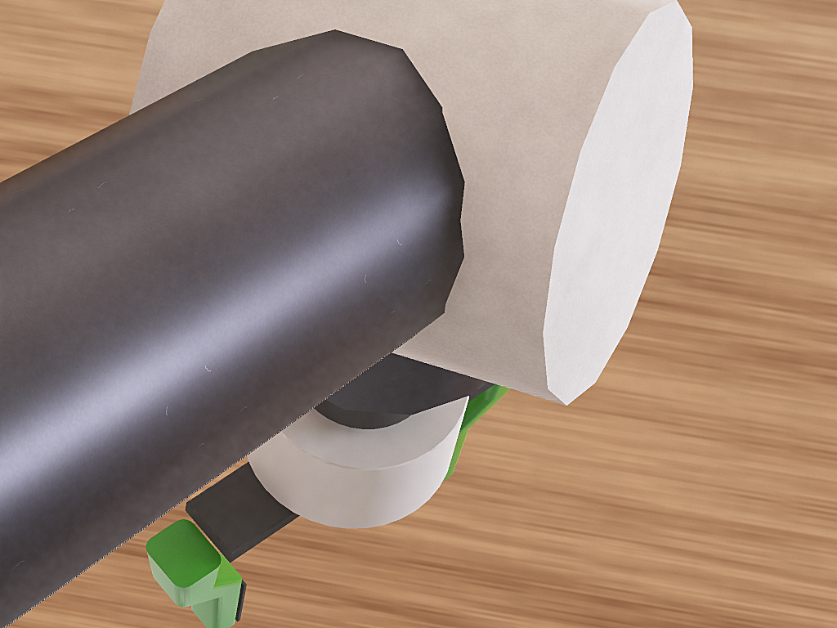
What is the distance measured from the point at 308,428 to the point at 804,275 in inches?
21.24

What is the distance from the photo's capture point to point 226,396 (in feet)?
2.23

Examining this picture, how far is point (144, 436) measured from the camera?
65.3 centimetres

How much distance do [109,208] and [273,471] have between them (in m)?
0.26

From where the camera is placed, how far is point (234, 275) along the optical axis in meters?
0.68

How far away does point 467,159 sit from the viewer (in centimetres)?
76.2

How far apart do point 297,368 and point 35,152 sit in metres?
0.78

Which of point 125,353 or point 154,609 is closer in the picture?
point 125,353

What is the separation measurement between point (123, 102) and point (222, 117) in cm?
71.5

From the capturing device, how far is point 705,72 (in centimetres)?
134.6

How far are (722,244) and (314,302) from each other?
2.350 feet

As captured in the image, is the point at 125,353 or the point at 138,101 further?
the point at 138,101

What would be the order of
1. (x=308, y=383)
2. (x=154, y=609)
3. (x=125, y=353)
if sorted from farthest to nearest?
(x=154, y=609), (x=308, y=383), (x=125, y=353)

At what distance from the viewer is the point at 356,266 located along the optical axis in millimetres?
721

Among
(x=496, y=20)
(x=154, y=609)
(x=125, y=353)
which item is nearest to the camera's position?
(x=125, y=353)

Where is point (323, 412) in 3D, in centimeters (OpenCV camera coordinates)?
(-2.7, 2.8, 90.6)

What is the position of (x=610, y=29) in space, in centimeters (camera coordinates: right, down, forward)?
(4.7, -7.0, 77.2)

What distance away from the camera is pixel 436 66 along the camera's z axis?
0.77 metres

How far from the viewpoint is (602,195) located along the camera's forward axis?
78.4cm

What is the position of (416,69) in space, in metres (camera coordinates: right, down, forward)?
(-0.001, -0.059, 0.770)

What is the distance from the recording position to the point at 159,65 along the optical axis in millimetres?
786

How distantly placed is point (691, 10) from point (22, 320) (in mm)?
731

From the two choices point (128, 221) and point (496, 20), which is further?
point (496, 20)
